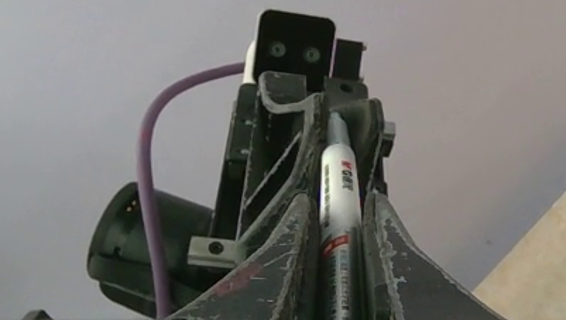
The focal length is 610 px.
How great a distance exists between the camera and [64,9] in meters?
0.685

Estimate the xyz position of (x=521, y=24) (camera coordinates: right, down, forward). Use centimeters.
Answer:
(30.3, -17.2, 73.5)

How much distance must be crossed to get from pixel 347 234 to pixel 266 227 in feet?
0.299

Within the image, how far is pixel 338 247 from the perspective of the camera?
0.410 feet

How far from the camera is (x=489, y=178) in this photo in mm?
775

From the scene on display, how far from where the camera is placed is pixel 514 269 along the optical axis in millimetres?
712

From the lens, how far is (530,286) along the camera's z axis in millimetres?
671

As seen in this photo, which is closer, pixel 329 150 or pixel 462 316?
pixel 462 316

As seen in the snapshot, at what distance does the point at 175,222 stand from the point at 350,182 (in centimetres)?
19.3

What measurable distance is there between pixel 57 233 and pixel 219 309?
2.296 ft

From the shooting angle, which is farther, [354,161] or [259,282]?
[354,161]

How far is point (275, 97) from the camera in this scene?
10.58 inches

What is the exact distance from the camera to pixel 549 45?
2.441ft

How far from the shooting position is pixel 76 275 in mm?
750

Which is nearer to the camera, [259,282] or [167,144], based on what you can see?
[259,282]

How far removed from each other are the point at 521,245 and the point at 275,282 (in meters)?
0.709

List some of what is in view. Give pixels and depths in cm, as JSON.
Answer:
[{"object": "marker", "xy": [336, 245], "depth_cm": 12.5}]

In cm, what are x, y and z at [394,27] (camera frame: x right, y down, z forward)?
(13.6, -16.1, 72.3)
